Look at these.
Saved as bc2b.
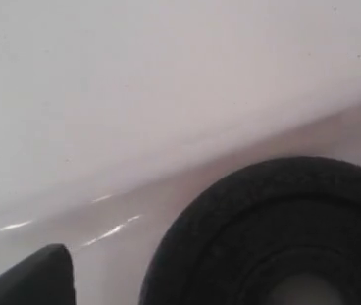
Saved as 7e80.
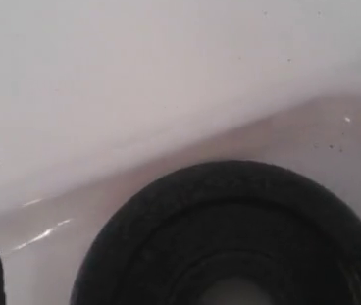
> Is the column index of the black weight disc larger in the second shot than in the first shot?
no
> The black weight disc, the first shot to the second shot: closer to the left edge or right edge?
left edge
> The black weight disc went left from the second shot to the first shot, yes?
no
